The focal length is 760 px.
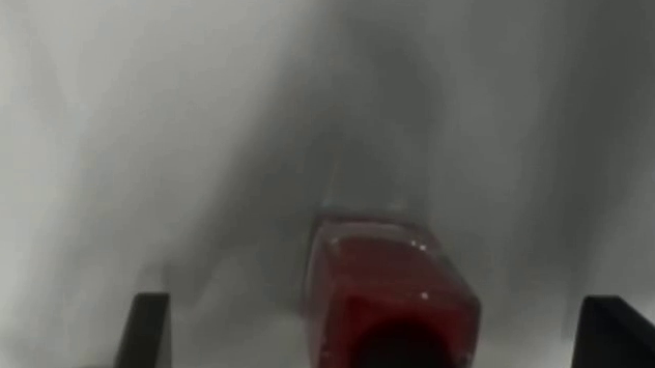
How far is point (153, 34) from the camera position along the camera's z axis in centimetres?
15.7

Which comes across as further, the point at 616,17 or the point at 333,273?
the point at 616,17

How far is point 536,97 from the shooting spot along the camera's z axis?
16.9cm

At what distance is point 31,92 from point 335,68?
0.065 meters

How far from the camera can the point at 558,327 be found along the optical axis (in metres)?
0.184

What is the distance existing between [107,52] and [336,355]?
78mm

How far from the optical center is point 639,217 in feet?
0.589

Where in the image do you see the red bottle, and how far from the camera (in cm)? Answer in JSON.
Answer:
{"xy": [373, 293], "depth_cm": 13.0}

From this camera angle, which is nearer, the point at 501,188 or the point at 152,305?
the point at 152,305

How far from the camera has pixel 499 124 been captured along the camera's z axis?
0.558 feet

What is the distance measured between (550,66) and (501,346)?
0.065 metres

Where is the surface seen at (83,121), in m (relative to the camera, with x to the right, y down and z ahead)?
(-0.053, -0.014, 0.160)

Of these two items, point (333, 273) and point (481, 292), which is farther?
point (481, 292)

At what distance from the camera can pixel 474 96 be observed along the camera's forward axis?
168mm

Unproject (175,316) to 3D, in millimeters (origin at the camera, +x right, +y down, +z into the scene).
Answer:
(-35, 31, 173)

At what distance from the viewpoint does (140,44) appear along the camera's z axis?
15.7 cm

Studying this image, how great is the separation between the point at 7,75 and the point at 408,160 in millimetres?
88

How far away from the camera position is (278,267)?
0.172 metres
